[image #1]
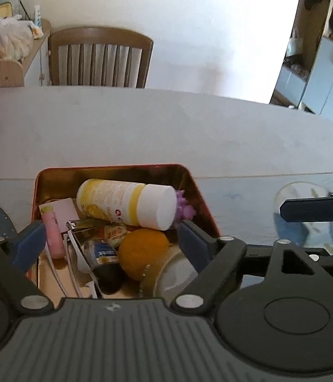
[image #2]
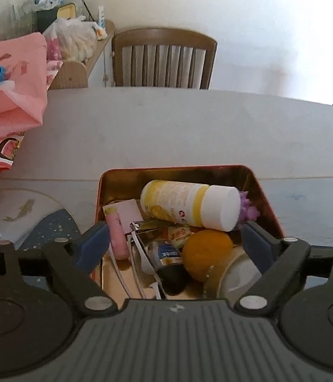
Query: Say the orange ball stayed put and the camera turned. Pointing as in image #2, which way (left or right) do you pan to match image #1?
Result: Right.
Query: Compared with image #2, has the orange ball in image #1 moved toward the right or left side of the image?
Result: Left.
